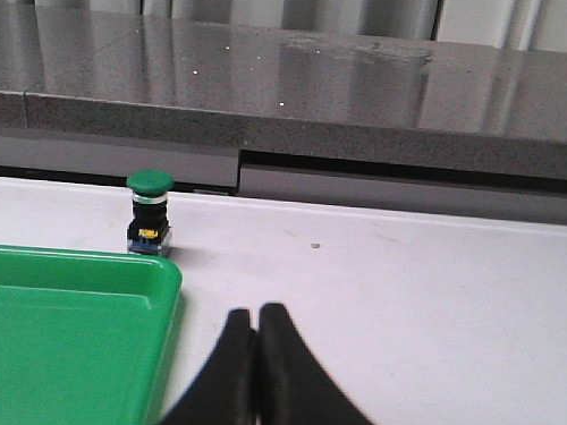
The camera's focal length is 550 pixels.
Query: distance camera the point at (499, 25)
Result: It's 114.4 cm away.
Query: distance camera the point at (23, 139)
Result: It's 60.2 cm away.
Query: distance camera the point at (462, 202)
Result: It's 63.1 cm away.
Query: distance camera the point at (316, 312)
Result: It's 45.0 cm away.
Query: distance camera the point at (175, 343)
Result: It's 40.0 cm away.
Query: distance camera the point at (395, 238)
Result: It's 57.3 cm away.
